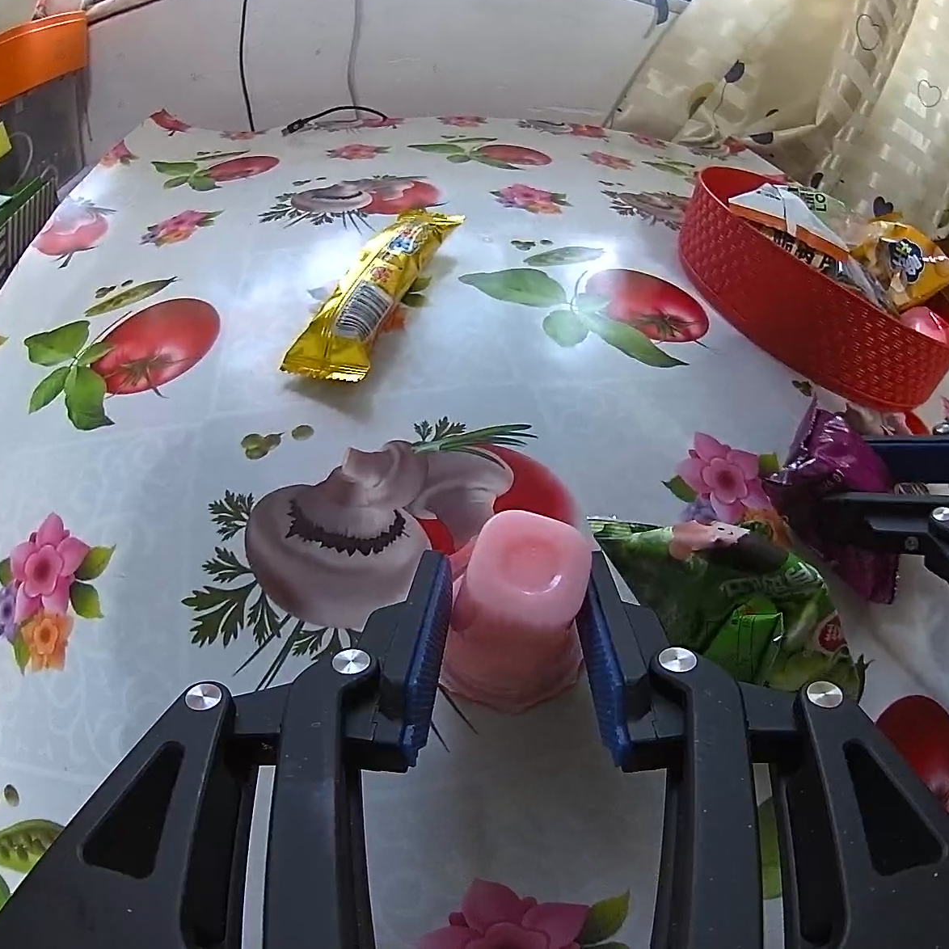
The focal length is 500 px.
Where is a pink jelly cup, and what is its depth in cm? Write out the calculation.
Pixel: (521, 610)
Endpoints: (454, 601), (575, 621)
Apparent size = √((575 - 454)² + (621 - 601)²) = 123 px
Real size ≈ 2.5 cm
Distance = focal length × real size / apparent size = 500 × 2.5 / 123 = 10.2 cm
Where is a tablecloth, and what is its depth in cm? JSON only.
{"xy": [204, 465], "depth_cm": 14.6}
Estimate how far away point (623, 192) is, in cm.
36.9
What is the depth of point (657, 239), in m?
0.310
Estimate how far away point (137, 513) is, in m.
0.129
